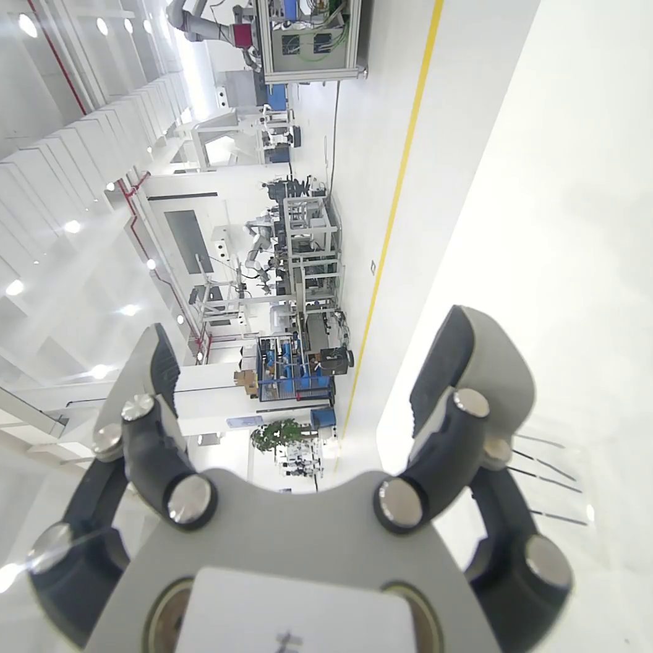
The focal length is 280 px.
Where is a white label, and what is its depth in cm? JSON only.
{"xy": [237, 611], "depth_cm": 4.3}
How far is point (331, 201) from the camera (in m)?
4.531
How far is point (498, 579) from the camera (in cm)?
5.8
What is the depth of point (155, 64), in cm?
536.9
